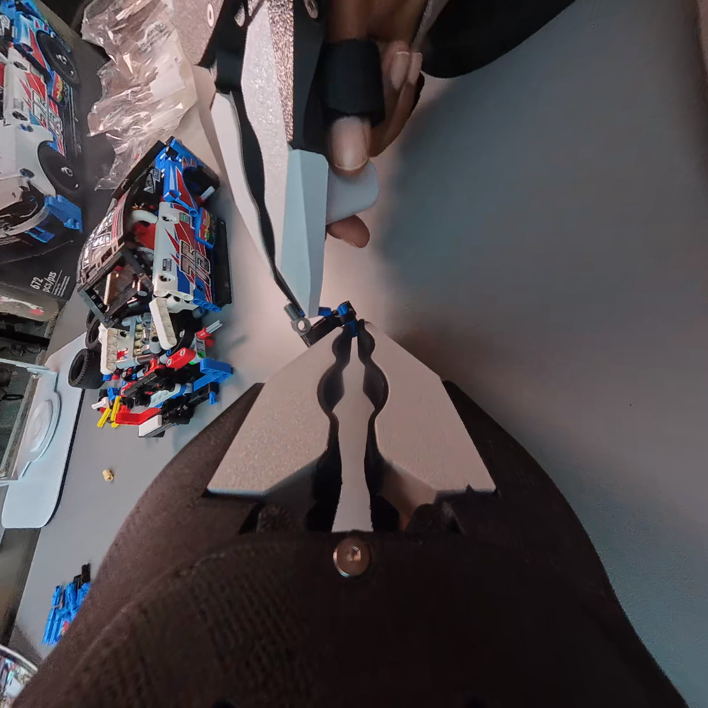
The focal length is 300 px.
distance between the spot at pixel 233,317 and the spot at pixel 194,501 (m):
0.197
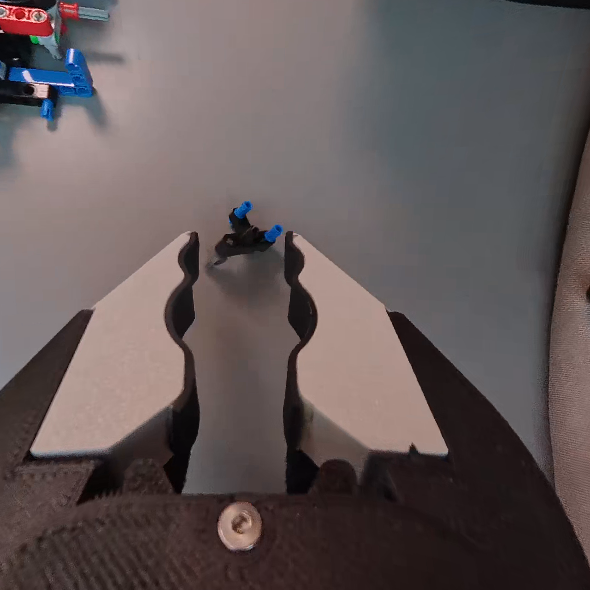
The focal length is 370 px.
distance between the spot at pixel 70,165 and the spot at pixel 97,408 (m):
0.150
